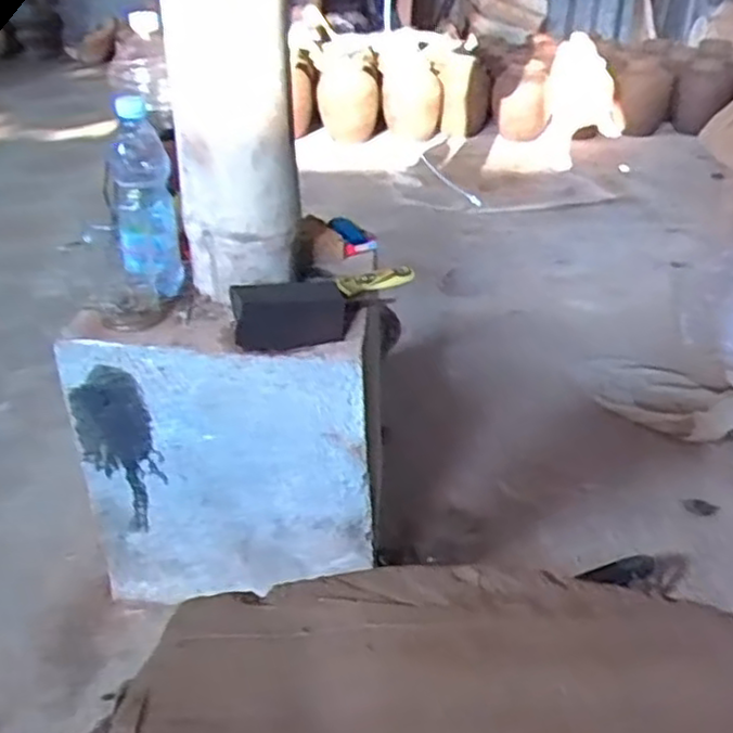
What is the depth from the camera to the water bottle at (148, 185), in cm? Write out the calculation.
Edges: (131, 94), (157, 296)
Physical size parallel to the image plane ≈ 23.4 cm
Size in pixels = sqrt((157 - 131)^2 + (296 - 94)^2) = 204 px
Focal length ≈ 780 px
Distance = focal length * physical size / size in pixels = 780 * 23.4 / 204 = 89.5 cm
